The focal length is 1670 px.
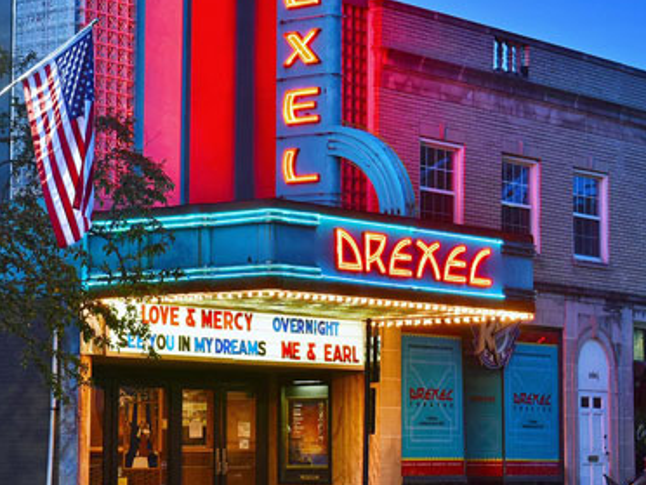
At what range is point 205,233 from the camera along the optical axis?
23.5m

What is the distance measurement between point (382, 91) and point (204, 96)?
341 centimetres

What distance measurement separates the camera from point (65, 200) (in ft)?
61.9

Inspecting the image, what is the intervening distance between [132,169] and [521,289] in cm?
750

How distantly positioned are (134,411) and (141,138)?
4638 millimetres

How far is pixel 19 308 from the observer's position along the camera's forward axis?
21.3 m

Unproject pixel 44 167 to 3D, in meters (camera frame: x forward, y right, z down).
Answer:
(18.78, -3.13, -0.84)

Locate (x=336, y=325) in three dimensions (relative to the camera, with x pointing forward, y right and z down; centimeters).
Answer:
(2875, 22, 143)

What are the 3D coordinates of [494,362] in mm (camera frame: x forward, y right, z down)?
(30788, 3152, 2208)

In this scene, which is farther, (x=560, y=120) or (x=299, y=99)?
(x=560, y=120)

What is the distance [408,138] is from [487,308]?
422cm

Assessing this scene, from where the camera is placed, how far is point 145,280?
22.7 meters

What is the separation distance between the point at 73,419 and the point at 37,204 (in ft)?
12.5

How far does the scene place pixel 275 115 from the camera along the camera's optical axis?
2796 cm

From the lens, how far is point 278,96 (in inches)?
1063

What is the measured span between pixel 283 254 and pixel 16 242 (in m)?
3.63

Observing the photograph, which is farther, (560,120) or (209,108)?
(560,120)

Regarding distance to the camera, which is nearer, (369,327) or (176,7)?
(369,327)

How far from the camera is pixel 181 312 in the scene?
25.7 metres

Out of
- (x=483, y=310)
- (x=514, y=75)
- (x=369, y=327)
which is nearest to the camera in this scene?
(x=369, y=327)

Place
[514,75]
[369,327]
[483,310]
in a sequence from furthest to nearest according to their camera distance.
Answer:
1. [514,75]
2. [483,310]
3. [369,327]

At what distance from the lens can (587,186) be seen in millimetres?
33634

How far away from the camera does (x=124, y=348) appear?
2465 centimetres
